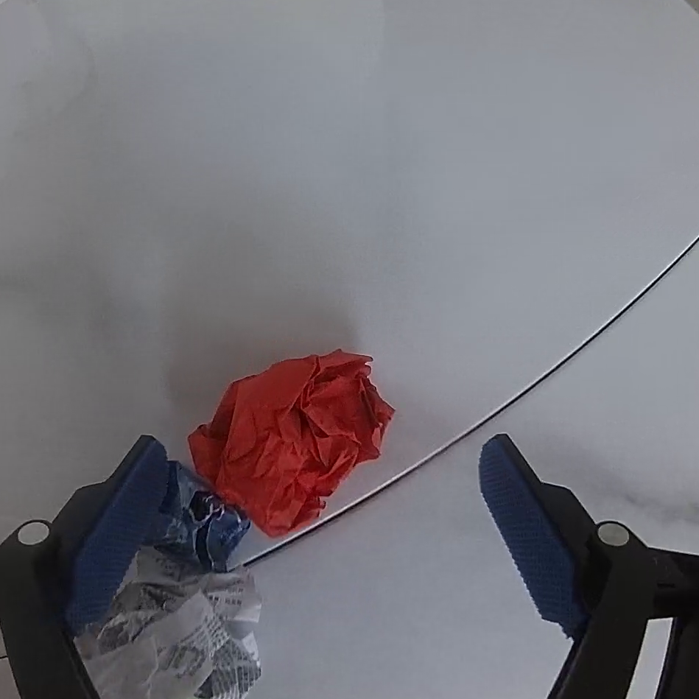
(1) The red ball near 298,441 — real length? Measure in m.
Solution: 0.07
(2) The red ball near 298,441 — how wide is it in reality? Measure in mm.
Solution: 43
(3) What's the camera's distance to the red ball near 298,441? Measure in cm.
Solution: 12
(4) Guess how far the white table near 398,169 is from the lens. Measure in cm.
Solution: 19
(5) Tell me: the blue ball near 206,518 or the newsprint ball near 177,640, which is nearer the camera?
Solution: newsprint ball
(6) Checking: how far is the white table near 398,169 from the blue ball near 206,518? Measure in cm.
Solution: 16
